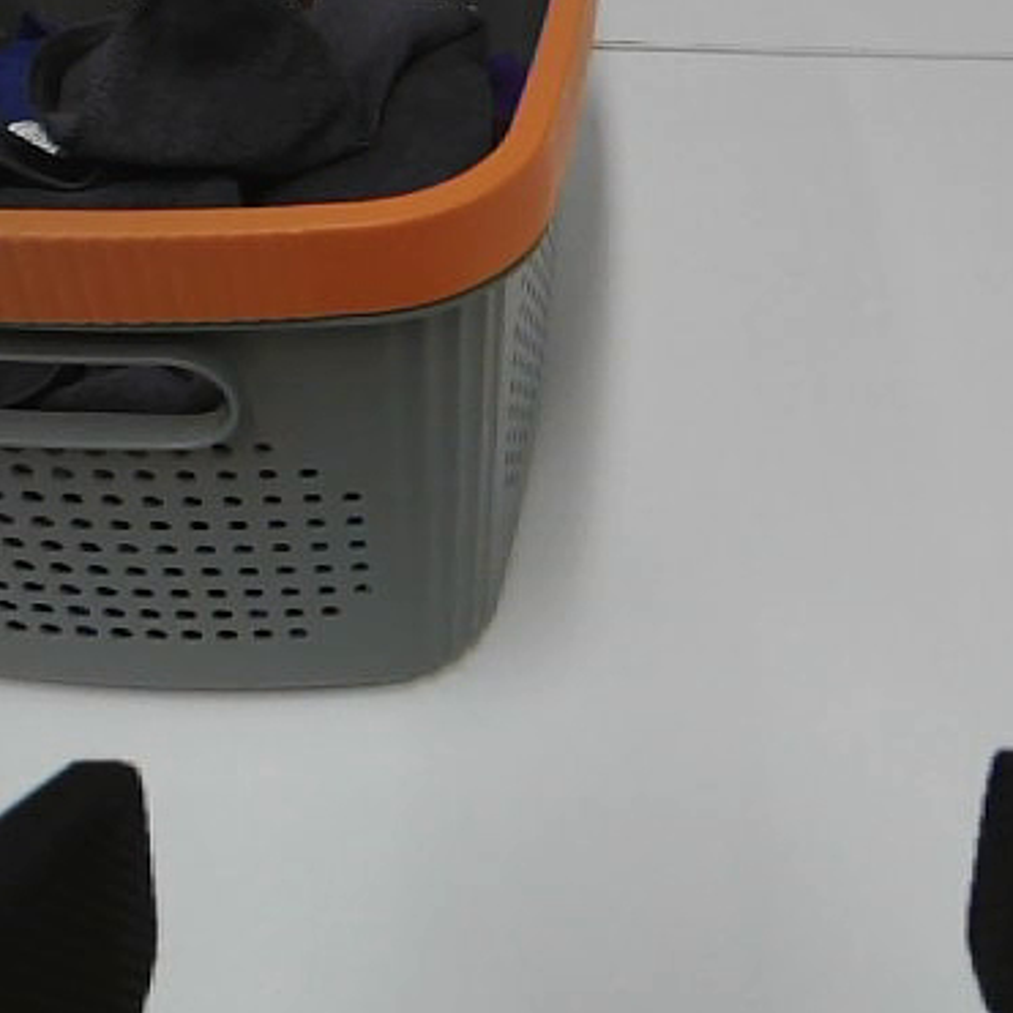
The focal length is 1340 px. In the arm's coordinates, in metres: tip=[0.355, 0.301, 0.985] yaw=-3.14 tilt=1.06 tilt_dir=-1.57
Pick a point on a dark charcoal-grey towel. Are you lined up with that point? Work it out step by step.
Dark charcoal-grey towel: at (241, 94)
Where the gripper would land if lowered straight down: below the image
Error right in the image ≈ -0.101 m
Error up in the image ≈ 0.334 m
Image right, in the arm's axes = (cos(yaw), sin(yaw)) = (cos(-3.14), sin(-3.14)) = (-1.000, -0.002)
Image up, in the arm's axes = (-sin(yaw), cos(yaw)) = (0.002, -1.000)
Move = error right × image right + error up × image up = -0.101 × (-1.000, -0.002) + 0.334 × (0.002, -1.000) = (0.102, -0.334) m
Target = tip + move = (0.355, 0.301) + (0.102, -0.334) = (0.457, -0.033) m
Distance to move = √(0.102² + (-0.334)²) = 0.349 m
Lined up (within 0.02 m)? 0.349 ≥ 0.02, so no
